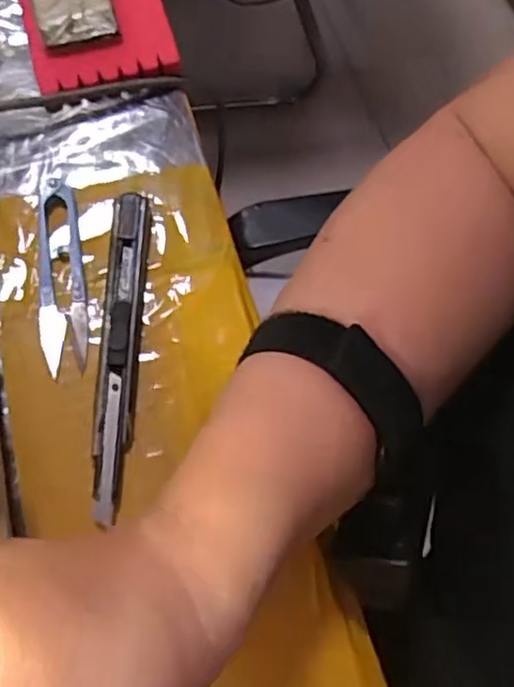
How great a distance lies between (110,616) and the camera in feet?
0.59

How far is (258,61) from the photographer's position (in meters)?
1.19

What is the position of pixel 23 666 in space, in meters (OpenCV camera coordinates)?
(-0.054, 0.073, 0.165)

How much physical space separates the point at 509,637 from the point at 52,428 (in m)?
0.24

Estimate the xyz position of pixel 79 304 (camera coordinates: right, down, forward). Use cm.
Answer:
(-8.8, -2.0, 33.9)

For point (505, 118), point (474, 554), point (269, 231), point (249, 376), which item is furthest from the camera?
point (269, 231)

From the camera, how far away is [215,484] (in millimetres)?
215

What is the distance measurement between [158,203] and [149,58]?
89 mm

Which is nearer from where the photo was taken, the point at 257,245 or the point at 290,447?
the point at 290,447

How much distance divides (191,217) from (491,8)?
1.32 m

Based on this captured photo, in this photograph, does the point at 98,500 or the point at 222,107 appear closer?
the point at 98,500

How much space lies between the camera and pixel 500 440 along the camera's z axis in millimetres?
362

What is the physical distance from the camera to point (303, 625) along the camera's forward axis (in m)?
0.30

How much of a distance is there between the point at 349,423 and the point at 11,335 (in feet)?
0.61

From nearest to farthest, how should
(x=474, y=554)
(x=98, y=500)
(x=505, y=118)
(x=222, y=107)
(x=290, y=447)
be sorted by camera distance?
1. (x=290, y=447)
2. (x=505, y=118)
3. (x=98, y=500)
4. (x=474, y=554)
5. (x=222, y=107)

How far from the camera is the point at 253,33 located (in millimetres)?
1109

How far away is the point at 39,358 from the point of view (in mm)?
337

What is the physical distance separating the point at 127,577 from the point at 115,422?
0.448 feet

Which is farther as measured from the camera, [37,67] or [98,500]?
[37,67]

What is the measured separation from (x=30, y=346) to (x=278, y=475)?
171 mm

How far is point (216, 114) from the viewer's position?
1278 mm

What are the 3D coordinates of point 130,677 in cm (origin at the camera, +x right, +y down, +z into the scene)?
(-3.1, 7.9, 17.6)

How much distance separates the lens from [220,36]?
1091mm
